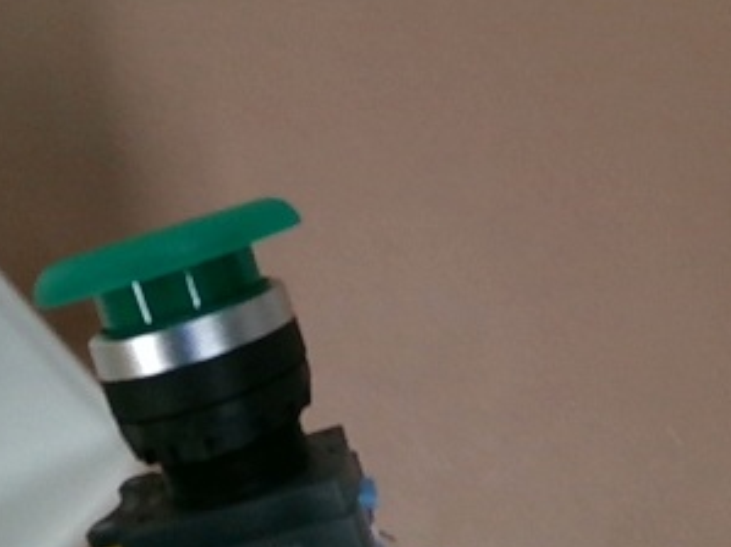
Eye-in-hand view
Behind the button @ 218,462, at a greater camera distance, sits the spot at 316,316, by 8.4 in.
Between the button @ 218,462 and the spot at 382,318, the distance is 8.7 in.
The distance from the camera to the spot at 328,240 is 13.6 in.
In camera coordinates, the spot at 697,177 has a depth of 14.5 in.
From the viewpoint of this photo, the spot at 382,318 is 13.7 in away.
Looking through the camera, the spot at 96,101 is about 13.1 in away.
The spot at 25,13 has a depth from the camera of 13.0 in.
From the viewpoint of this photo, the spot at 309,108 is 13.6 in away.
